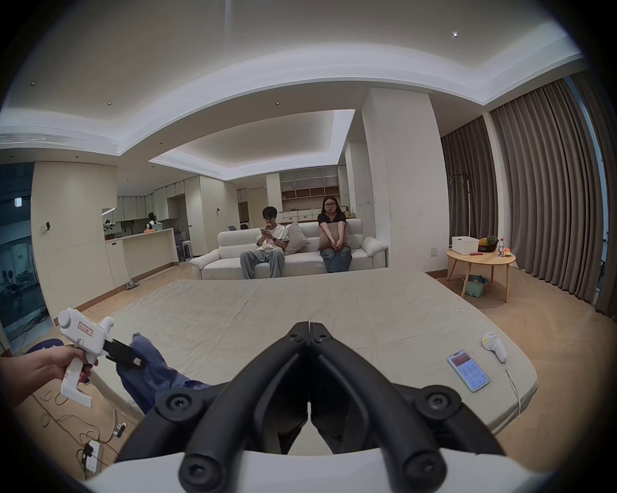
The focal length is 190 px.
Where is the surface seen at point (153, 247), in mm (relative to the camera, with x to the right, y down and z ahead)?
(-3600, 30, 3393)

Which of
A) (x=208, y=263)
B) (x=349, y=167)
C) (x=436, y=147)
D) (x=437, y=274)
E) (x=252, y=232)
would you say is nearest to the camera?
(x=436, y=147)

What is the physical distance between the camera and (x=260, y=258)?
2313mm

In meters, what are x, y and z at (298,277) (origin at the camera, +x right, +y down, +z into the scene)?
(-0.071, 0.217, 1.295)

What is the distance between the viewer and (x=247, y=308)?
0.879 m

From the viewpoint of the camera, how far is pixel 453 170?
2903mm

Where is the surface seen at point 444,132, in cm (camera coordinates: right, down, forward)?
(272.1, -228.9, 265.9)

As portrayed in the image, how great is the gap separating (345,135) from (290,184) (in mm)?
2877

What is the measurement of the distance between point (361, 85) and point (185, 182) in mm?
5276

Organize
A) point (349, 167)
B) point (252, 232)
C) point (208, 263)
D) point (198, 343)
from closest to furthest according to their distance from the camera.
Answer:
point (198, 343) < point (208, 263) < point (252, 232) < point (349, 167)

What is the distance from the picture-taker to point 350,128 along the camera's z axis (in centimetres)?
287.5

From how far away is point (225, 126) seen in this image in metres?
2.271

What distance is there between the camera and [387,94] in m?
1.600

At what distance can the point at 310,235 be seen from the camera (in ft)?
8.830

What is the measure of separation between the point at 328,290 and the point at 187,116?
2601mm

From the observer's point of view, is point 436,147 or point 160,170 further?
point 160,170

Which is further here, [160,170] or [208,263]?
[160,170]

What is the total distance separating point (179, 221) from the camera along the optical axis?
5.332m

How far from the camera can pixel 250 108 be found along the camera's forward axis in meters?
1.929

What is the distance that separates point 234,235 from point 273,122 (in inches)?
85.96

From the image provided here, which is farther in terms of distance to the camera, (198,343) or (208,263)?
(208,263)

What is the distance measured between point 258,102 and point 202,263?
2.302 m

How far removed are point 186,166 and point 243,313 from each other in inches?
180.65
